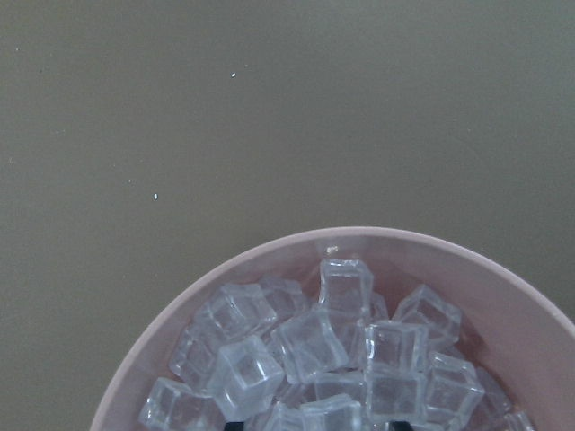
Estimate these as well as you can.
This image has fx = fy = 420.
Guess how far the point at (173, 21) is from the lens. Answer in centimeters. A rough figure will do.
28 centimeters

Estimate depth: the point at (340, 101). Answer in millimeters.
270 millimeters

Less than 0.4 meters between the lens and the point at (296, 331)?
Yes

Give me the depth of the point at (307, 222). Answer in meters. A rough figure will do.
0.26 meters

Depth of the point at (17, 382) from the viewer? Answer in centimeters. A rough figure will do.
24 centimeters

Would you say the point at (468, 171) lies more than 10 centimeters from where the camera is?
Yes

